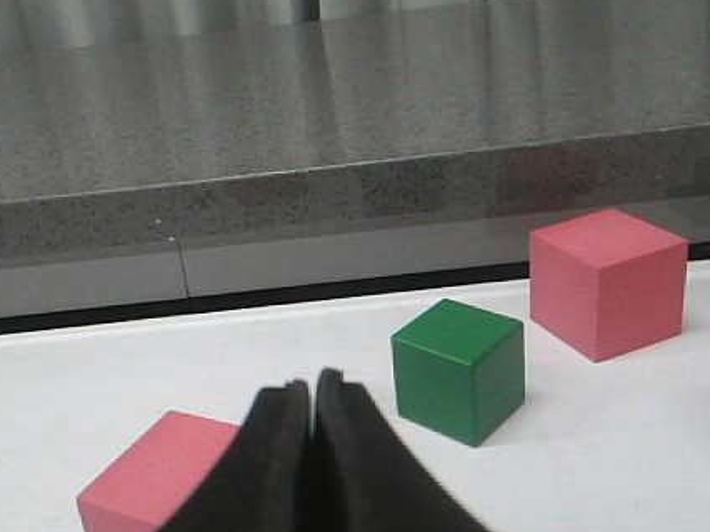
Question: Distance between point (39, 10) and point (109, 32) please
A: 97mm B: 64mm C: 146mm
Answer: A

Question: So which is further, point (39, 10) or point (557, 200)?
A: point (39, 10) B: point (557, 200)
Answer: A

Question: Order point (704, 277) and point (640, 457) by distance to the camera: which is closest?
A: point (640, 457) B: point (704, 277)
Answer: A

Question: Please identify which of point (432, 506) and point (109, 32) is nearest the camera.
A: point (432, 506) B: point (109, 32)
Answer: A

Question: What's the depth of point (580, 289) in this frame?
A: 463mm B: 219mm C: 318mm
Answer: A

